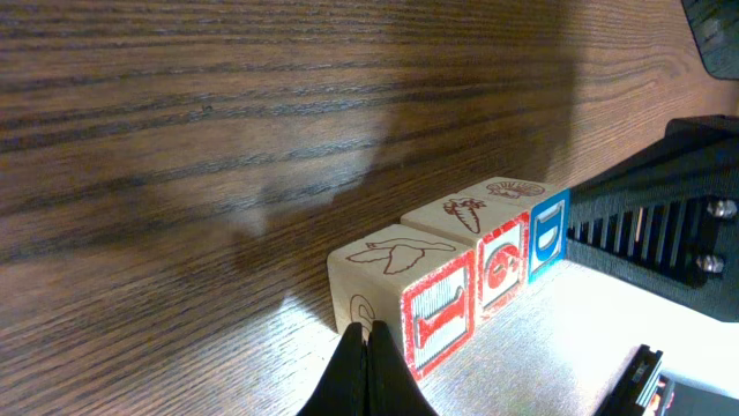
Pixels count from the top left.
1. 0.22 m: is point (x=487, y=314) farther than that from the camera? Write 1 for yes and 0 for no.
0
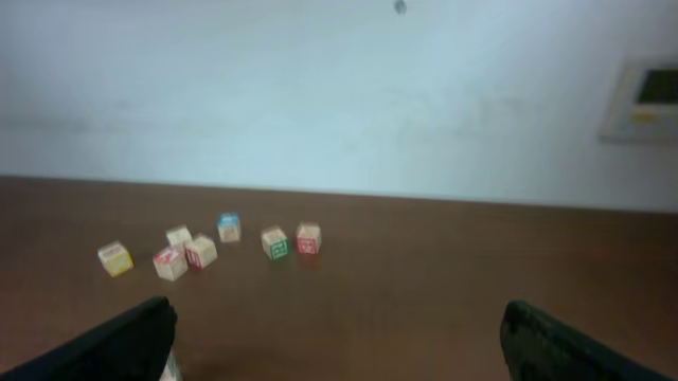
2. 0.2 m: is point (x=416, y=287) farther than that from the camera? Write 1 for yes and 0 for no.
1
